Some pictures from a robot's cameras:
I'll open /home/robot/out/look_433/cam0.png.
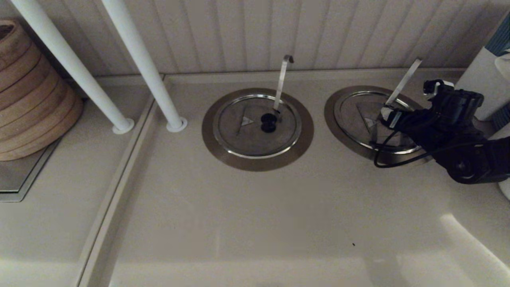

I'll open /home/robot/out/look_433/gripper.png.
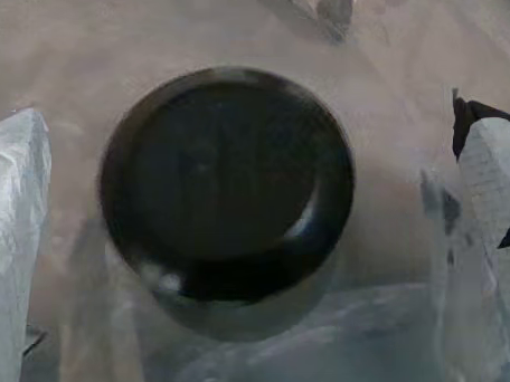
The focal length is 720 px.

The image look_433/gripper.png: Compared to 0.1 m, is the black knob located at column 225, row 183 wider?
No.
